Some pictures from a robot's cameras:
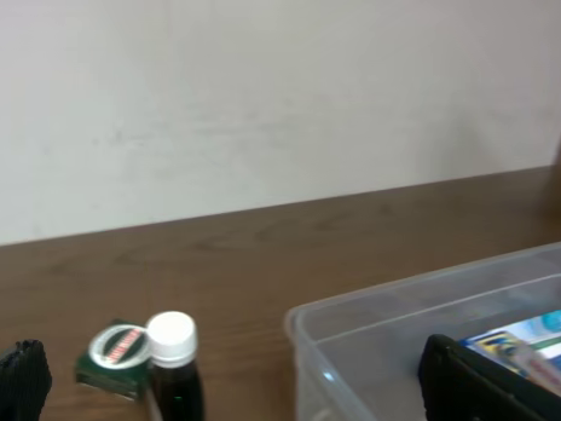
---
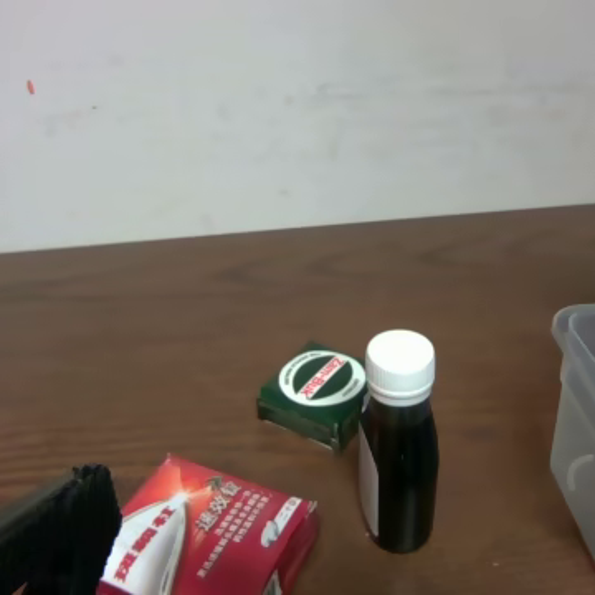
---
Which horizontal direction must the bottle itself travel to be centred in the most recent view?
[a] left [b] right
a
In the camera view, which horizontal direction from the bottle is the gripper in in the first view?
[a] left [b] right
b
